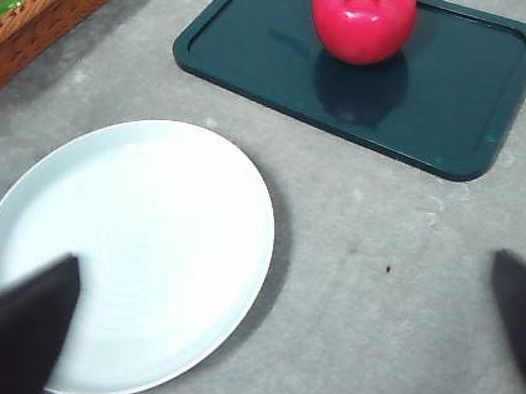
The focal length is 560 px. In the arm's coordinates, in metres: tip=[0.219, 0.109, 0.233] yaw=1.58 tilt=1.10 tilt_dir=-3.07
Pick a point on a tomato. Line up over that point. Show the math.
Tomato: pixel (362, 10)
Where the gripper would land: below the picture
Gap right in the picture ≈ 0.037 m
Gap up in the picture ≈ 0.268 m
Picture right, in the arm's axes = (cos(yaw), sin(yaw)) = (cos(1.58), sin(1.58)) = (-0.009, 1.000)
Picture up, in the arm's axes = (-sin(yaw), cos(yaw)) = (-1.000, -0.009)
Move = gap right × picture right + gap up × picture up = 0.037 × (-0.009, 1.000) + 0.268 × (-1.000, -0.009) = (-0.268, 0.035) m
Goal = tip + move = (0.219, 0.109) + (-0.268, 0.035) = (-0.049, 0.144) m
Distance to move = √((-0.268)² + 0.035²) = 0.270 m
Already lined up (within 0.02 m)? 0.270 ≥ 0.02, so no
